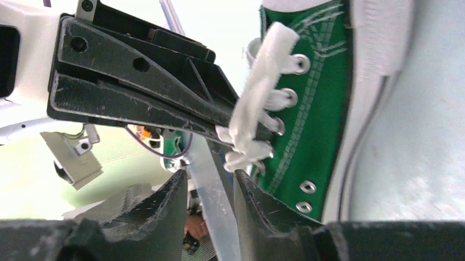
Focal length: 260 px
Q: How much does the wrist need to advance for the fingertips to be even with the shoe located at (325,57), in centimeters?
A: Approx. 2.6 cm.
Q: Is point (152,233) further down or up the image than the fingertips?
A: Point (152,233) is further down in the image.
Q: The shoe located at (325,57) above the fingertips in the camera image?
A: Yes.
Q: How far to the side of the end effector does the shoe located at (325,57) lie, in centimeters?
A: 5.4 cm right, approximately.
